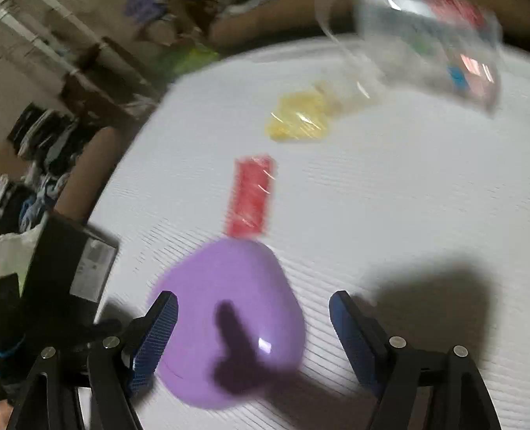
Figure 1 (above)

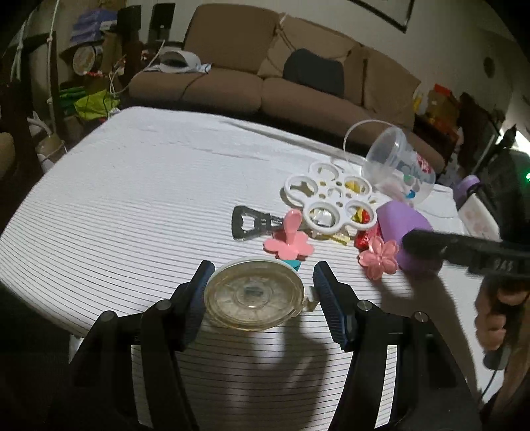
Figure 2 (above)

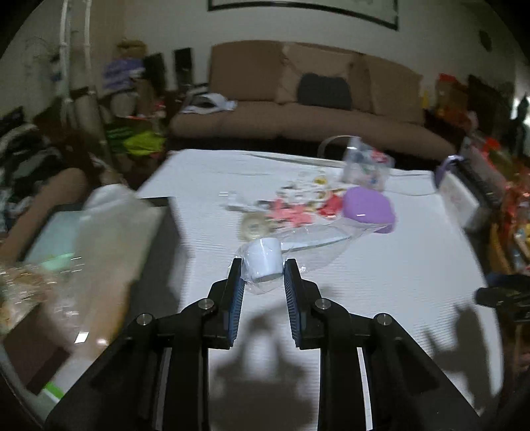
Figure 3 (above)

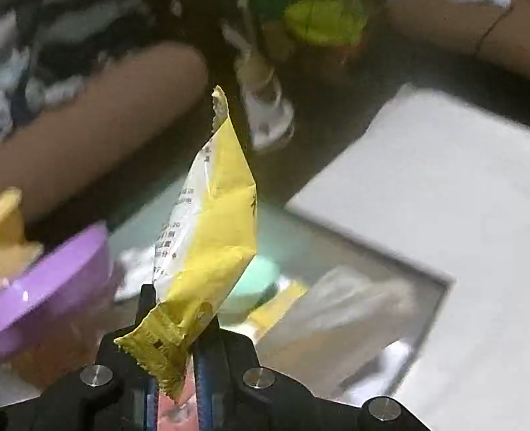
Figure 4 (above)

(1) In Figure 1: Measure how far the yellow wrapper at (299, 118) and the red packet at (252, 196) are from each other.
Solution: 87 mm
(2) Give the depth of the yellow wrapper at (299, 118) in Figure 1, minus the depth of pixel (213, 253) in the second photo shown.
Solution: 45 mm
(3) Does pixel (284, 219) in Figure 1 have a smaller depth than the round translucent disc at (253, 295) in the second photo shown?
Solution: no
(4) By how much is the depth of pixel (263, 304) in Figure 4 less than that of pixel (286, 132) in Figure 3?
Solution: 606 mm
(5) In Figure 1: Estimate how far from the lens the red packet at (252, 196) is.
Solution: 204 mm
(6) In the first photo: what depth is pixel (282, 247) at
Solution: 172 mm
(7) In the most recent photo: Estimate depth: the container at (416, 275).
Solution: 276 mm
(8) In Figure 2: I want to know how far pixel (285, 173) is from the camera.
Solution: 276 mm
